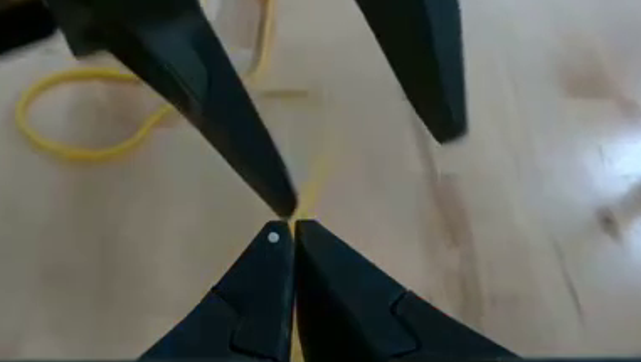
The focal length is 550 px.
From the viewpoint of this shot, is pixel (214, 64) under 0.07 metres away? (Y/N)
N.
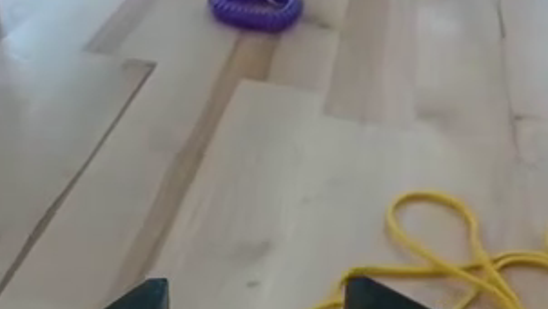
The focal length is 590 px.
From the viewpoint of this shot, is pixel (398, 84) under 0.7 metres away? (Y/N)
Y.
